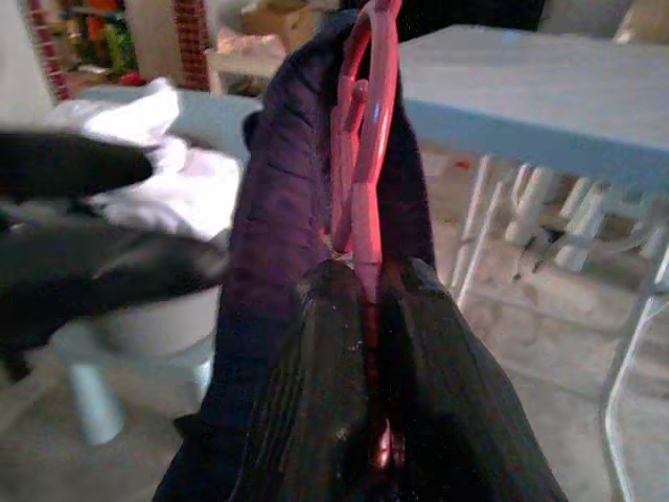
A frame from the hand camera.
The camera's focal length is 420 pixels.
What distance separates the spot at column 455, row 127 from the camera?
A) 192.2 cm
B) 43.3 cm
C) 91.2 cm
B
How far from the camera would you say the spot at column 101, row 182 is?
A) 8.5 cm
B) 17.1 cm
B
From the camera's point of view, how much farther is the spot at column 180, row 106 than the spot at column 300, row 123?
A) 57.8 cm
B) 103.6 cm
A
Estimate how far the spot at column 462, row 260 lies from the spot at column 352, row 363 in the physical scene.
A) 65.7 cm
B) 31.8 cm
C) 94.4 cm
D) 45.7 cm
C
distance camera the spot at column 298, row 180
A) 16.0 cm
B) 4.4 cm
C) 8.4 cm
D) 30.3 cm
A
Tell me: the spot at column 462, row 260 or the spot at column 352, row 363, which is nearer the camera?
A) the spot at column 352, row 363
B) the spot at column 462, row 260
A
